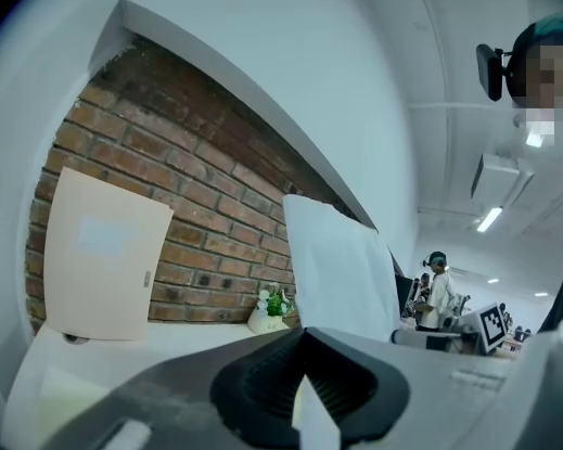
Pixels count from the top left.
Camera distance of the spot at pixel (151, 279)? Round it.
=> approx. 12 in
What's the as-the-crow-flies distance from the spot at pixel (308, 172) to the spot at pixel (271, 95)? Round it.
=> approx. 15 in
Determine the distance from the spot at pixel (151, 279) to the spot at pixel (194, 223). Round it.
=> approx. 7 in
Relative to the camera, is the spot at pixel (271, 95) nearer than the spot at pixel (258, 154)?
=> yes
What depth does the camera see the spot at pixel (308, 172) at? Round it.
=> approx. 27 in
